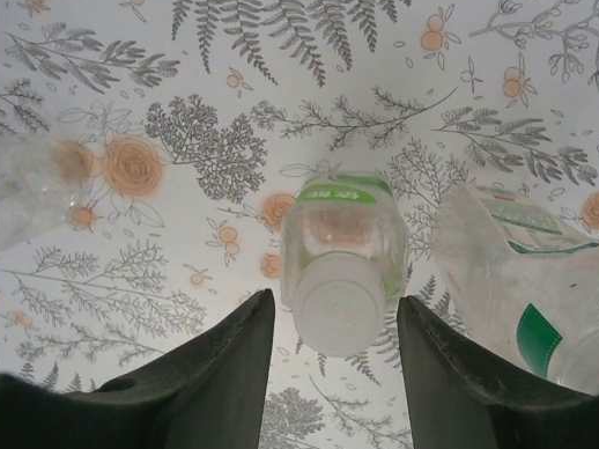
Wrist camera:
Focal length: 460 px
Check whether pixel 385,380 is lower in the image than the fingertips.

Yes.

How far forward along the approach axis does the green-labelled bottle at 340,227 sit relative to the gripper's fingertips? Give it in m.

Approximately 0.049 m.

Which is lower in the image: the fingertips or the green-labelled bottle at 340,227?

In the image, the fingertips appear lower than the green-labelled bottle at 340,227.

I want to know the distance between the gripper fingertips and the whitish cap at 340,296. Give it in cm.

About 0.7 cm straight-line.

